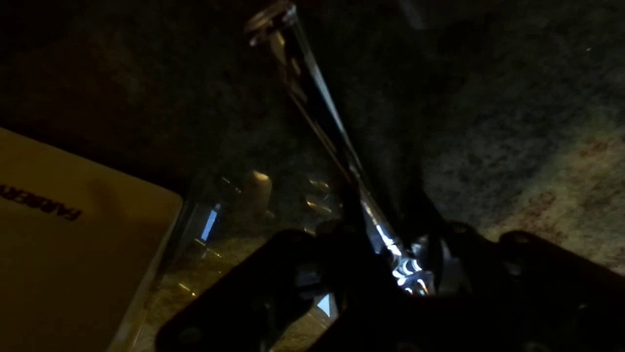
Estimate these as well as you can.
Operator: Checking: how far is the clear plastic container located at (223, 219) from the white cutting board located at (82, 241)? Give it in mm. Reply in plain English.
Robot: That's roughly 66 mm.
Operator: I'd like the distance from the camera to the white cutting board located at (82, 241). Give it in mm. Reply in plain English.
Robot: Somewhere near 123 mm.
